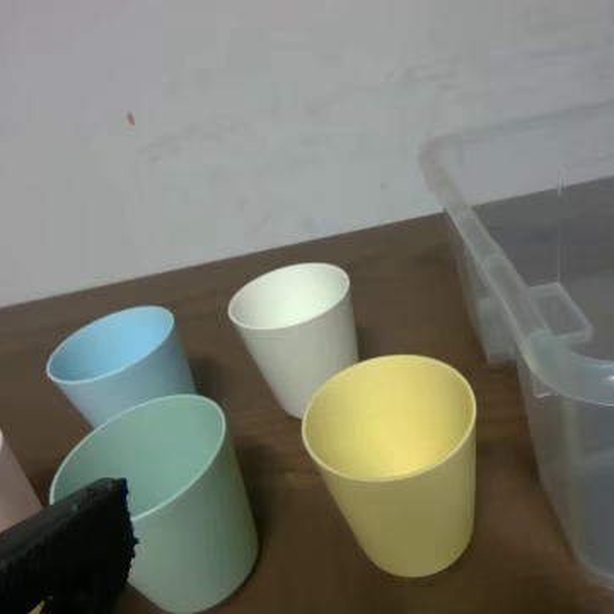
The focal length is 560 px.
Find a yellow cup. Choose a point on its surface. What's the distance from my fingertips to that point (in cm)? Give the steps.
Where the fingertips would meet: pixel (378, 504), depth: about 9.5 cm
Yellow cup: pixel (389, 417), depth: about 28.2 cm
Ahead = object depth - fingertip depth = 28.2 - 9.5 = 18.7 cm
Right of the fingertips: about 0.4 cm
Down from the fingertips: about 2.1 cm
Distance = sqrt(ahead^2 + right^2 + down^2) = sqrt(18.7^2 + 0.4^2 + 2.1^2) = 18.8 cm
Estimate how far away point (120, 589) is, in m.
0.092
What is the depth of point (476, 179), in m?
0.384
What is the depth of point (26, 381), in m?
0.474
